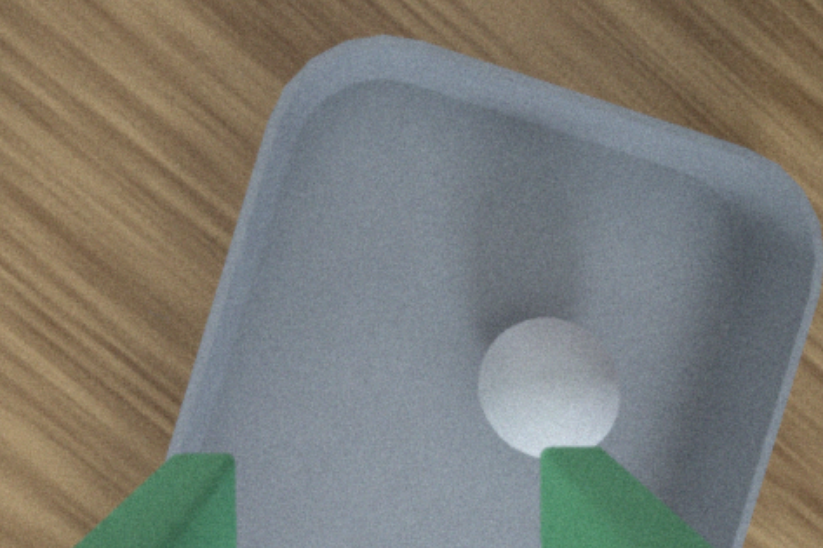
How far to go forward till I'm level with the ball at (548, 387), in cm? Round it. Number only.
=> 4
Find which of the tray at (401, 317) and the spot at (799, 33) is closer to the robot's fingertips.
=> tray at (401, 317)
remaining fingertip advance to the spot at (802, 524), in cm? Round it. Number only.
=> 9
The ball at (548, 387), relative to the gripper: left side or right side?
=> right
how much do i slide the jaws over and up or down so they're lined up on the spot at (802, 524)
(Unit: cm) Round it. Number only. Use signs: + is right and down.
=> (15, 5)
